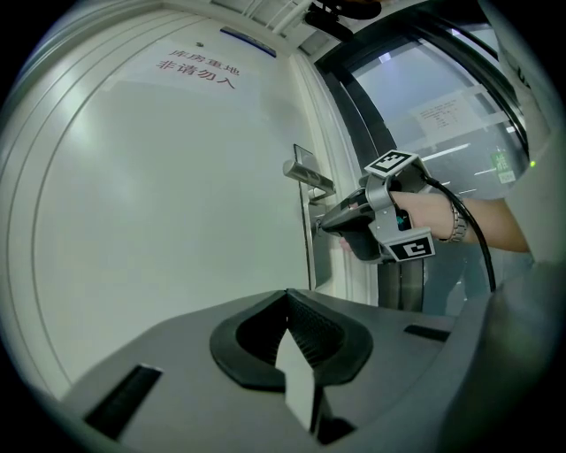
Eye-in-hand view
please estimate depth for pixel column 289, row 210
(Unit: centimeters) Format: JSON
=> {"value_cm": 24.9}
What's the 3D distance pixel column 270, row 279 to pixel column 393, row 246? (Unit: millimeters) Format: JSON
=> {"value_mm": 173}
